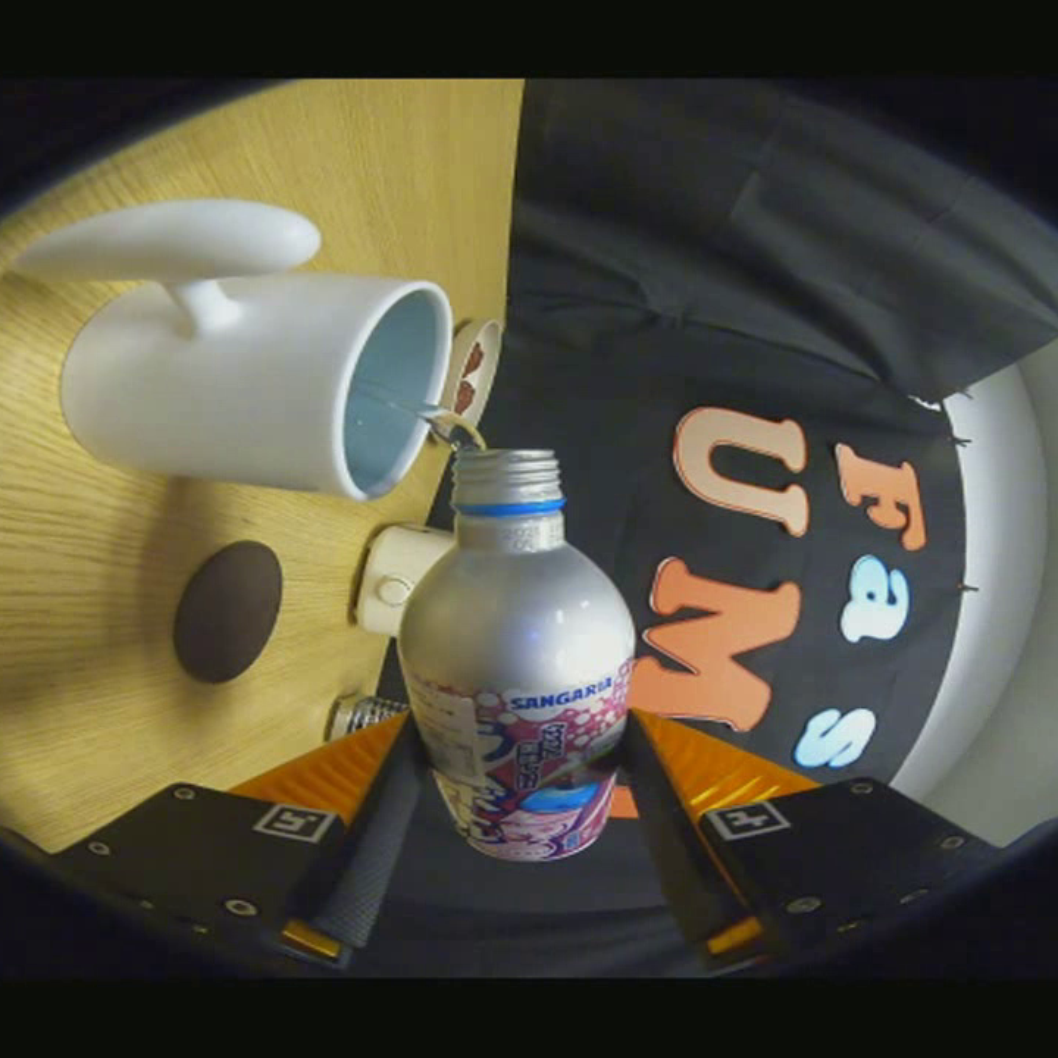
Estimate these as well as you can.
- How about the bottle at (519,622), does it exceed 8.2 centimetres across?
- no
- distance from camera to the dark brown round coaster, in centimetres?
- 19.3 centimetres
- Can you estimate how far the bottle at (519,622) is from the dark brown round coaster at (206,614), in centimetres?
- 17.2 centimetres
